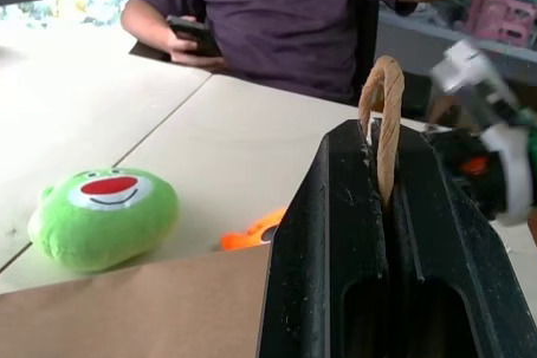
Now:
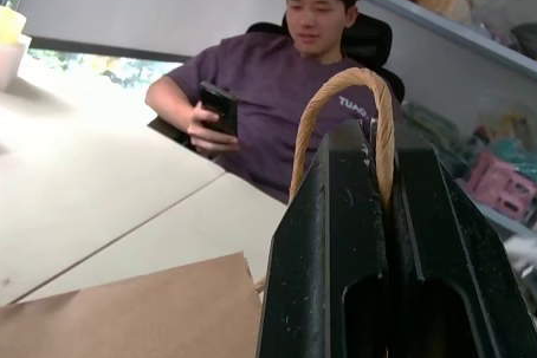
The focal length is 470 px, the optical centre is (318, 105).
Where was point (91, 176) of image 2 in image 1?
[73, 114]
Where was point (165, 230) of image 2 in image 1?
[161, 145]
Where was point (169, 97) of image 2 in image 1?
[143, 19]
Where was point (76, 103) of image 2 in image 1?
[39, 49]
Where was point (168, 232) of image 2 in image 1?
[165, 145]
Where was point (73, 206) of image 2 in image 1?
[62, 146]
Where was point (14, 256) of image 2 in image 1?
[13, 208]
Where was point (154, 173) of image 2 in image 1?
[138, 94]
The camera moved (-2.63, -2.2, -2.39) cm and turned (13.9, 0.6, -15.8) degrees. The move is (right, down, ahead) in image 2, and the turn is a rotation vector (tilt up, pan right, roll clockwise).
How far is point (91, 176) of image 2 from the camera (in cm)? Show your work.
Match in image 1: (73, 114)
Lens distortion: small
Corrected for the turn = (73, 114) rotated by (-13.9, -0.6, 15.8) degrees = (54, 159)
Parallax in x = 54 - 91 = -37 px
Pixels from centre = 54 - 318 = -264 px
Depth = (focal length × move right - pixels from centre × move ahead) / parallax = (470 × (-2.63) - (-264) × (-2.39)) / (-37) = (-1236.1 - 630.96) / (-37) = -1867.06 / (-37) = 50.5 cm
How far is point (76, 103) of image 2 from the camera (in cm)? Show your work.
Match in image 1: (39, 49)
Lens distortion: small
Corrected for the turn = (39, 49) rotated by (-13.9, -0.6, 15.8) degrees = (48, 88)
Parallax in x = 48 - 76 = -28 px
Pixels from centre = 48 - 318 = -270 px
Depth = (focal length × move right - pixels from centre × move ahead) / parallax = (470 × (-2.63) - (-270) × (-2.39)) / (-28) = (-1236.1 - 645.3) / (-28) = -1881.4 / (-28) = 67.2 cm
